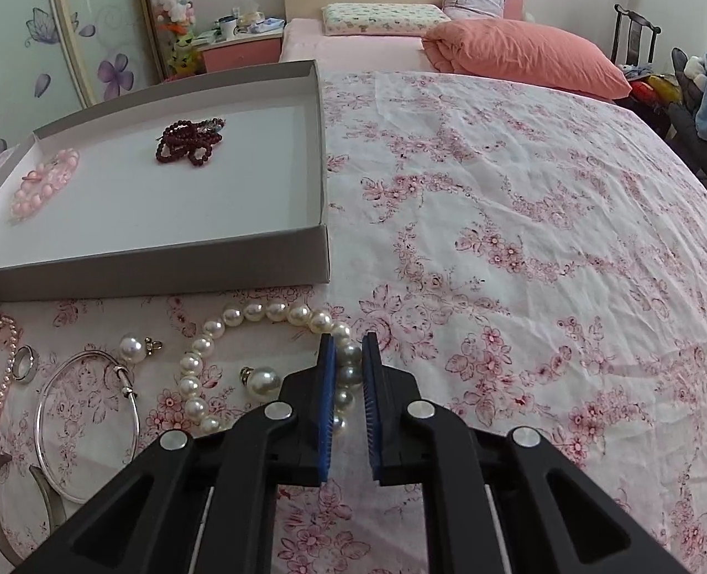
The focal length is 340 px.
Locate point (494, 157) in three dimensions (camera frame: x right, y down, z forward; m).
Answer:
(0.099, -0.089, 0.212)

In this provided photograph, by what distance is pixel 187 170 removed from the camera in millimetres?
200

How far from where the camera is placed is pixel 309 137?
0.216 metres

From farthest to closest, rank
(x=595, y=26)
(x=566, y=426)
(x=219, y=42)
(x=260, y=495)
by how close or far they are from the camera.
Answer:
(x=595, y=26), (x=219, y=42), (x=566, y=426), (x=260, y=495)

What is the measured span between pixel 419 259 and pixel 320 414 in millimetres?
100

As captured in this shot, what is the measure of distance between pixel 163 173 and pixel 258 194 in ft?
0.271

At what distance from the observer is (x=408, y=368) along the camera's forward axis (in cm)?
12.9

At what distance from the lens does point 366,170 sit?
199 mm

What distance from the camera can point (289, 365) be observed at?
12.9 centimetres

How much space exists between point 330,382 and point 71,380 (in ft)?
0.432

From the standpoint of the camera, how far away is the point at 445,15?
133.7 cm

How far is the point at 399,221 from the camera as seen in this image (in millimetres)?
174

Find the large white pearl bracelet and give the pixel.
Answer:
(260, 315)

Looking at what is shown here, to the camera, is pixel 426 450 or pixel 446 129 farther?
pixel 446 129

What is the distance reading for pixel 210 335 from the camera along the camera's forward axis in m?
0.135

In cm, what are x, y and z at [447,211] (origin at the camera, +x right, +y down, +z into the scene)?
(5.2, -4.1, 17.9)

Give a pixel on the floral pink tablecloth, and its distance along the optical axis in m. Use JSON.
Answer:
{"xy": [544, 232], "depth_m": 0.170}

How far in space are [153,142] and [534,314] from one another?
291mm

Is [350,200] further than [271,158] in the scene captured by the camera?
No
